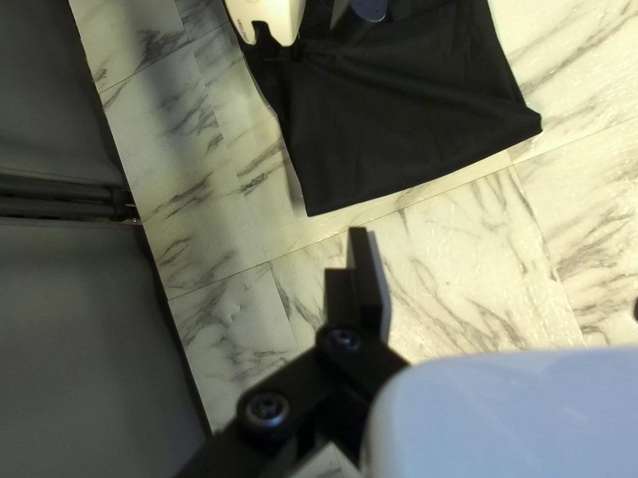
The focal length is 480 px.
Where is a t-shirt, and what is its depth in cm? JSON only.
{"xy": [411, 124], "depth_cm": 53.6}
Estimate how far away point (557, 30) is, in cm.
50.5
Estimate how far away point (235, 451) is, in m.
0.09
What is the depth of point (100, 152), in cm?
66.5
